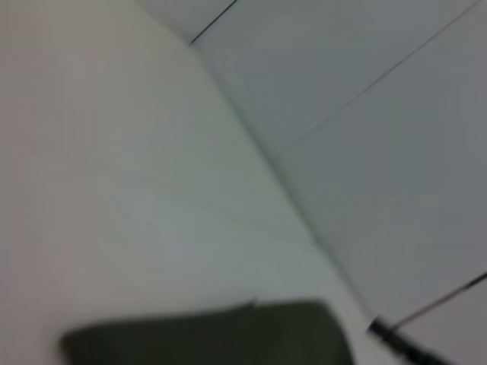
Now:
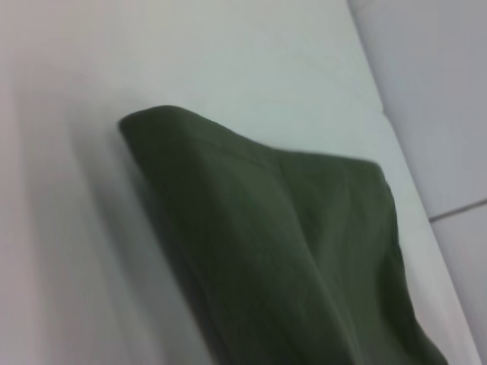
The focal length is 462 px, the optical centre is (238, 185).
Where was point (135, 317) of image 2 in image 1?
out of view
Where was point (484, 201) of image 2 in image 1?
[423, 311]
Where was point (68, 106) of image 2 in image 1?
[30, 315]
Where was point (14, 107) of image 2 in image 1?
out of view
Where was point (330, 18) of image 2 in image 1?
[256, 165]
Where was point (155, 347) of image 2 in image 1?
out of view
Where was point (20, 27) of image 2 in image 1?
out of view
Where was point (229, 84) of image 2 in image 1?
[172, 252]
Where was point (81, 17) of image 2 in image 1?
[37, 230]
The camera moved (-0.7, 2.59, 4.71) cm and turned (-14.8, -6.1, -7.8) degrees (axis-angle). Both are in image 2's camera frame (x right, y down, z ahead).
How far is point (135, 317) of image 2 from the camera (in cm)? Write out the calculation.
Match in image 1: out of view, so can't triangulate
Depth ≈ 20.0 cm
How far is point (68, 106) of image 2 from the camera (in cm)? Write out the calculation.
Match in image 1: (30, 315)
Lens distortion: small
With the camera's turn undone = (30, 315) rotated by (14.8, 6.1, 7.8) degrees = (85, 166)
Disparity in y = 166 − 106 = 60 px
Pixels from centre = 166 − 185 = -19 px
Depth = (focal length × move down − pixels from centre × move ahead) ÷ disparity = (462 × 2.59 − (-19) × 4.71) ÷ 60 = (1196.58 − (-89.49)) ÷ 60 = 1286.07 ÷ 60 = 21.4 cm
